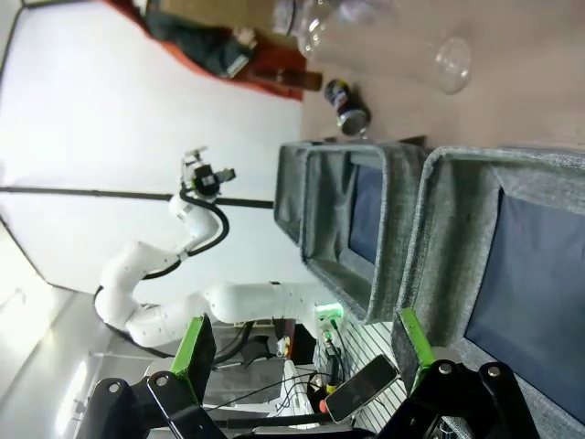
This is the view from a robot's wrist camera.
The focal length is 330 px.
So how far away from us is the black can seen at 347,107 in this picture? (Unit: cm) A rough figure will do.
~58 centimetres

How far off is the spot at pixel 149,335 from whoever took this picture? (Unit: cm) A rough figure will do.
~85 centimetres

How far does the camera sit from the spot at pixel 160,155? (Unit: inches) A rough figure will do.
~52 inches

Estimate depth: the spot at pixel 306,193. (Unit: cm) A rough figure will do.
~62 centimetres

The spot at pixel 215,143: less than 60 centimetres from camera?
no

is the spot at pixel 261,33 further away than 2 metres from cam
no

